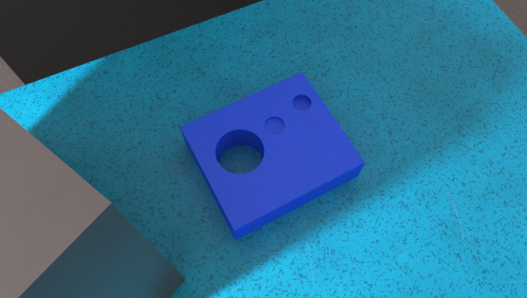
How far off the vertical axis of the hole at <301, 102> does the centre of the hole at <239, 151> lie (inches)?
2.7

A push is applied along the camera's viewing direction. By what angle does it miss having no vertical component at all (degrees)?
65

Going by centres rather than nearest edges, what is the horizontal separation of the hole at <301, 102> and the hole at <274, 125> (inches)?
1.3

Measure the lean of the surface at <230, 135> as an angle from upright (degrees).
0

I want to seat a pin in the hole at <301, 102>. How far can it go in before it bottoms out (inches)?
0.2

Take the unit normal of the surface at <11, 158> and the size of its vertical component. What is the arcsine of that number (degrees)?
90

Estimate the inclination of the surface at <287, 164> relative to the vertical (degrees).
90

